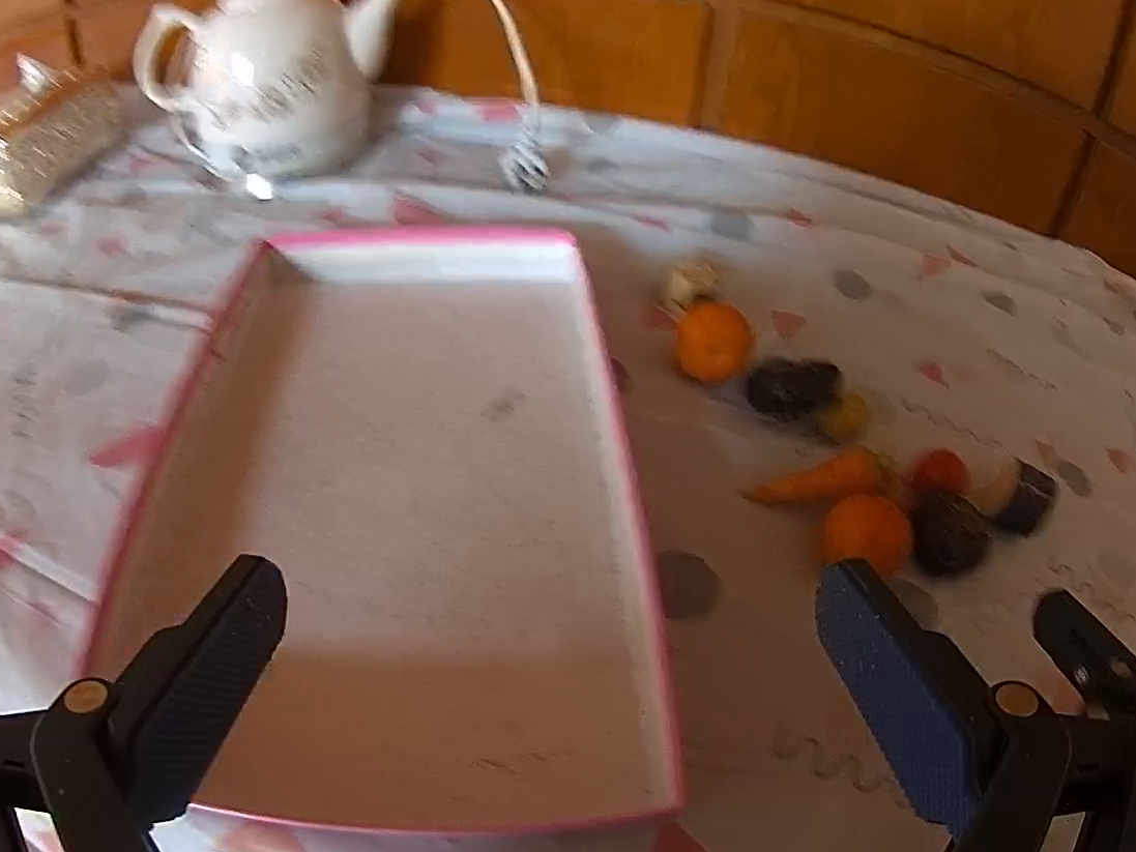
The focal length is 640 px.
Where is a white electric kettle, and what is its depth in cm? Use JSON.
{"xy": [275, 93], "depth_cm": 40.8}
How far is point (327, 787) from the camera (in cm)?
16.0
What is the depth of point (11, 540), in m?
0.206
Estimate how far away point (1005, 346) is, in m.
0.380
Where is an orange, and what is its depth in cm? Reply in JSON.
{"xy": [712, 336], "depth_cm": 30.4}
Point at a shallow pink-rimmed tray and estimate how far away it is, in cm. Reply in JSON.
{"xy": [397, 411], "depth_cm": 28.4}
